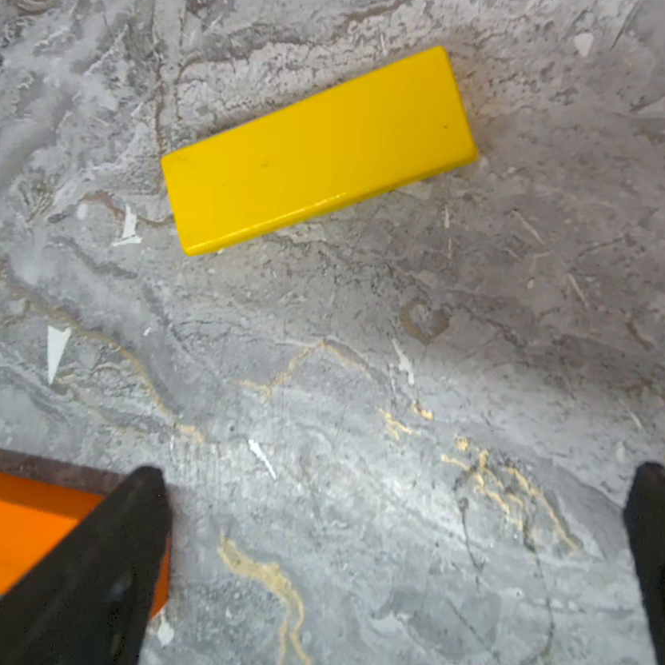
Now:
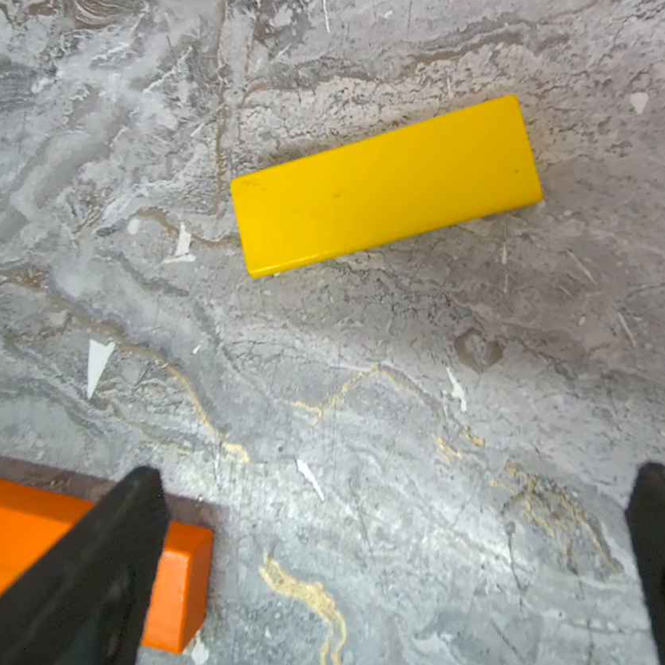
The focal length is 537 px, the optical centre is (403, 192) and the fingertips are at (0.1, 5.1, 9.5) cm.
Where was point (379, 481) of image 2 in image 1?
[329, 459]
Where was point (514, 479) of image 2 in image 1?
[465, 453]
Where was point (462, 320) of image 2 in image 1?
[406, 289]
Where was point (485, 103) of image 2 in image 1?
[412, 57]
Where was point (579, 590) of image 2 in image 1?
[537, 568]
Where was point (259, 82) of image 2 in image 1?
[194, 55]
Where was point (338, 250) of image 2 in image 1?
[272, 222]
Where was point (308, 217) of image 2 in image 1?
[237, 189]
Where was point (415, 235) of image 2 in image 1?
[353, 203]
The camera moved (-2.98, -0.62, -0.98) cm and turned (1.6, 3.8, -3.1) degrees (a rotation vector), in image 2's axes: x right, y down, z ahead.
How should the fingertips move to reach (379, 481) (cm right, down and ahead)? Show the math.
Match in image 1: (329, 459)
Lens distortion: small
With the camera's turn undone = (329, 459) rotated by (-1.6, -3.8, 3.1) degrees = (276, 476)
Shift in x = 276 - 379 = -103 px
Pixels from centre = 276 - 403 = -127 px
Depth = (focal length * move right - pixels from centre * move ahead) / shift = (537 * (-2.98) - (-127) * (-0.98)) / (-103) = (-1600.26 - 124.46) / (-103) = -1724.72 / (-103) = 16.7 cm
Right of the camera: about -0.7 cm
Down from the camera: about 8.4 cm
From the fingertips = (right, down, depth) - fingertips = (-0.7, 8.4, 16.7) - (0.1, 5.1, 9.5) = (-0.8, 3.3, 7.2) cm
Between the fingers? no
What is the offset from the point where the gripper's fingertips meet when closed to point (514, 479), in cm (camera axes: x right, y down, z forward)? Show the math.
Match in image 1: (465, 453)
Lens distortion: small
With the camera's turn undone = (465, 453) rotated by (-1.6, -3.8, 3.1) degrees = (415, 473)
Shift in x = 415 - 514 = -99 px
Pixels from centre = 415 - 403 = 12 px
Depth = (focal length * move right - pixels from centre * move ahead) / shift = (537 * (-2.98) - 12 * (-0.98)) / (-99) = (-1600.26 - (-11.76)) / (-99) = -1588.5 / (-99) = 16.0 cm
Right of the camera: about 3.3 cm
Down from the camera: about 8.0 cm
From the fingertips = (right, down, depth) - fingertips = (3.3, 8.0, 16.0) - (0.1, 5.1, 9.5) = (3.2, 2.9, 6.5) cm
Between the fingers? no
